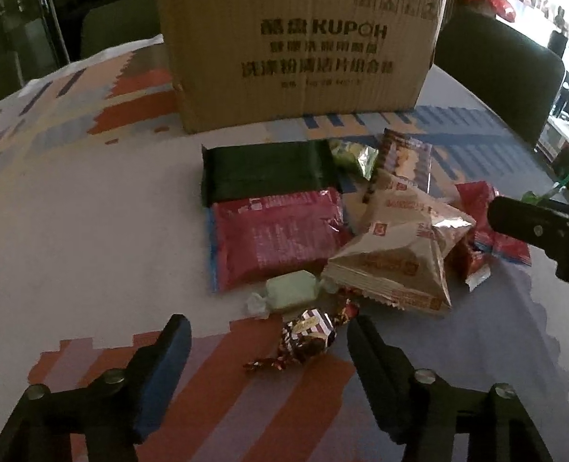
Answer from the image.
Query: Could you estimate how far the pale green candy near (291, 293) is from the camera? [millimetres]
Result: 137 millimetres.
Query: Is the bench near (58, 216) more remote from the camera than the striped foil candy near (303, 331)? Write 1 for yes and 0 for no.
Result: 1
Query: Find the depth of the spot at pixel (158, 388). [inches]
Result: 2.8 inches.
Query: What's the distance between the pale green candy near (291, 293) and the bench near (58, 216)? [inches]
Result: 7.4 inches.
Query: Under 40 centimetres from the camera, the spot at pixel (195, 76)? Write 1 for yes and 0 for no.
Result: 1
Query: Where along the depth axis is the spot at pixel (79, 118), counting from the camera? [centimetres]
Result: 26.9 centimetres.
